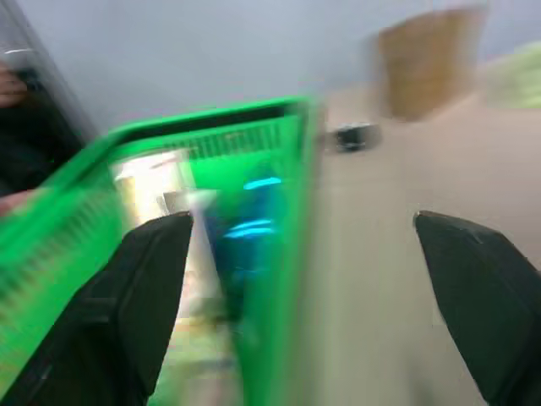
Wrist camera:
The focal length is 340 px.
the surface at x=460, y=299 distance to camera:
78 mm
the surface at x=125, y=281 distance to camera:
61 mm
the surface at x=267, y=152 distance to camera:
394 mm
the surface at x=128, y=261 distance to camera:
66 mm
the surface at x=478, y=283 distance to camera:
71 mm
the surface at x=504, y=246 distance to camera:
71 mm
